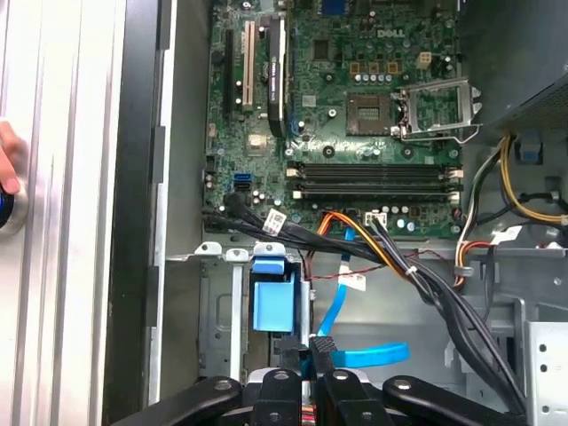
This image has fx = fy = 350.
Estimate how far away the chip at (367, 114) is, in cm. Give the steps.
Real size ≈ 4.1 cm
Opposite edges: (347, 114), (390, 114)
Size in pixels = 390 - 347 = 43 px
Distance = focal length · real size / size in pixels = 350 · 4.1 / 43 = 33.4 cm
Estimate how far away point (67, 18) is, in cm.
39.0
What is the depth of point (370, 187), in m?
0.33
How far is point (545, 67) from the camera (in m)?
0.23
